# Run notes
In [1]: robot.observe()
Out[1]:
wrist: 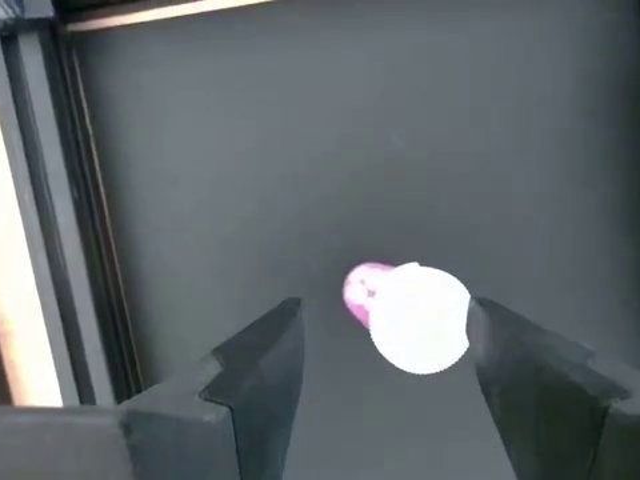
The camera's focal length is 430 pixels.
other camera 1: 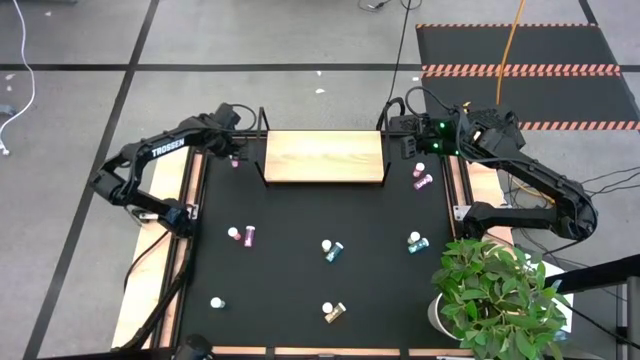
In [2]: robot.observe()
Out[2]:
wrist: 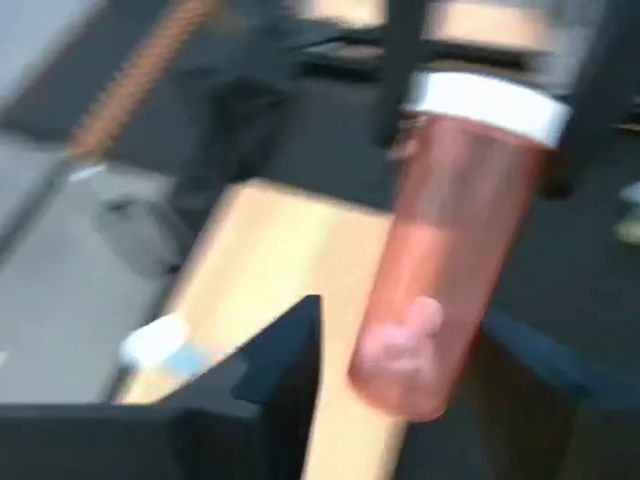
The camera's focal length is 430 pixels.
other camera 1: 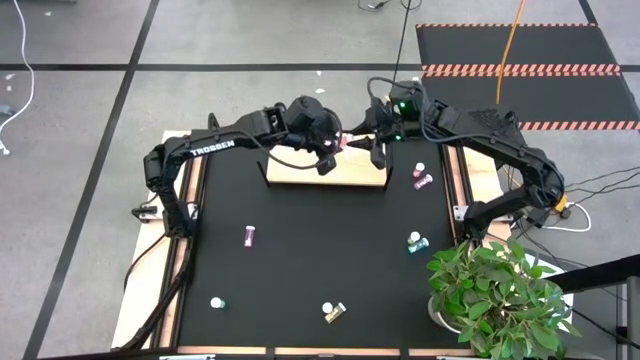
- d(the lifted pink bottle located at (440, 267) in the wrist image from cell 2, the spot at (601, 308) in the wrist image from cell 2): 14.4 inches
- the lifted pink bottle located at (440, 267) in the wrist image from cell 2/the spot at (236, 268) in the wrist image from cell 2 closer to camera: the lifted pink bottle located at (440, 267) in the wrist image from cell 2
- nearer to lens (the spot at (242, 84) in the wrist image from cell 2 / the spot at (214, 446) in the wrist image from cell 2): the spot at (214, 446) in the wrist image from cell 2
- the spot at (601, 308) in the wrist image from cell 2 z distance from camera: 14.2 inches
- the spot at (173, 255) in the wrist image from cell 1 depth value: 6.4 inches
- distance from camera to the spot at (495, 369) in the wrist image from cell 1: 3.4 inches
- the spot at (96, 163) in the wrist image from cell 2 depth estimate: 65.9 inches
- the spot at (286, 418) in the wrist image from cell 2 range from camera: 2.7 inches
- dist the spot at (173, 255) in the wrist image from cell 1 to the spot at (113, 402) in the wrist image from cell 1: 2.2 inches
